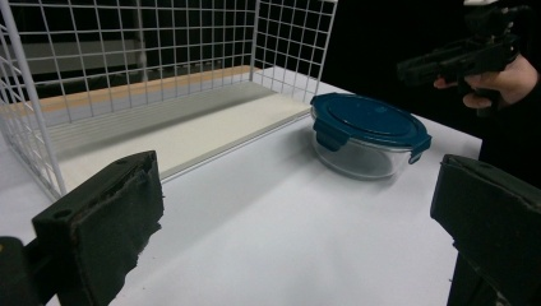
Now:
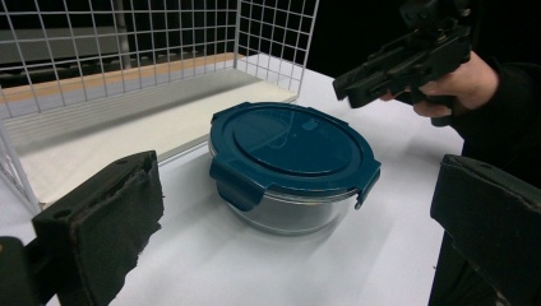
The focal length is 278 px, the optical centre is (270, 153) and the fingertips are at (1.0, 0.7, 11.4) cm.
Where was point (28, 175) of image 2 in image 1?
[64, 181]
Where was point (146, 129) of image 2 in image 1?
[168, 139]
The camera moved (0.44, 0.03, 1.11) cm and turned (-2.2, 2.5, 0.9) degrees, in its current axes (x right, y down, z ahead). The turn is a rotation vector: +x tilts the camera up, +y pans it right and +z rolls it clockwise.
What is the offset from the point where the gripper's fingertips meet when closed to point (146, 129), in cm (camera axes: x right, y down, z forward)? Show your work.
Same point in image 1: (168, 139)
Lens distortion: small
Without the rotation = (168, 139) rotated by (2.2, -2.5, -0.9) degrees = (153, 130)
Disparity in x = 153 - 146 = 7 px, too small to triangulate
Estimated depth ≈ 32.5 cm
Right of the camera ≈ -14.7 cm
Down from the camera ≈ -2.8 cm
Offset = (right, down, depth) - fingertips = (-14.7, -2.8, 32.5) - (1.0, 0.7, 11.4) = (-15.7, -3.5, 21.1) cm
Between the fingers? no
